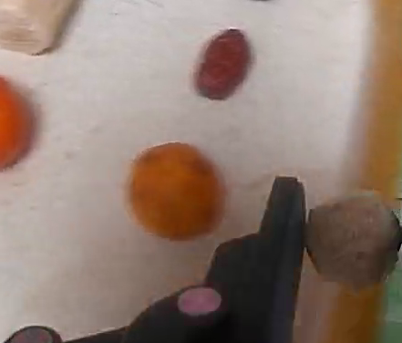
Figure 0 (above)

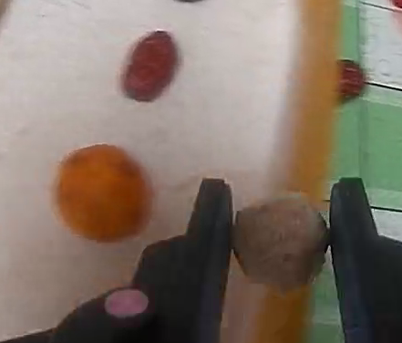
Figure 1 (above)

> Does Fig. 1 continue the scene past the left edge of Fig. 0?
No
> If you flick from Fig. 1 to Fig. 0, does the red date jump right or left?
Right
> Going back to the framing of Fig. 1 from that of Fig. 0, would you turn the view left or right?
Right
